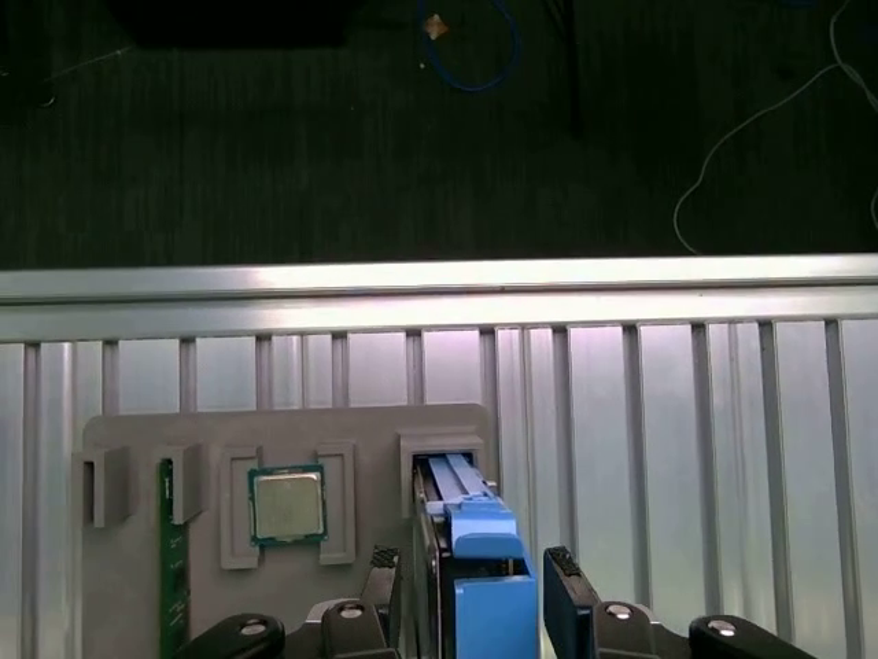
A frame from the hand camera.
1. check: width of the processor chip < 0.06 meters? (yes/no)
yes
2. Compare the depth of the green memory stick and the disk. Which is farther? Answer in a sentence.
The green memory stick is deeper.
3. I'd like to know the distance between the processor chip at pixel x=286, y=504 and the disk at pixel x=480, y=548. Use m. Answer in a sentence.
I'd say 0.158 meters.
